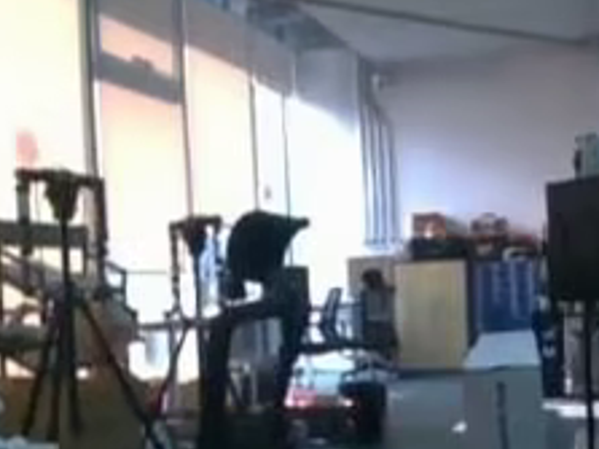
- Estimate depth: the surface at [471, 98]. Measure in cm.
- 814.2 cm
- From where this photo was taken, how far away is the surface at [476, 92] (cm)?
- 812.6 cm
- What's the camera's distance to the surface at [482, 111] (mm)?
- 8107 mm
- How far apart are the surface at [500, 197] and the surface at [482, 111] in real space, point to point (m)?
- 0.804 m
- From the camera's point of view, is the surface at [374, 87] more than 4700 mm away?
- yes
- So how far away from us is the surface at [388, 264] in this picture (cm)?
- 834.4 cm
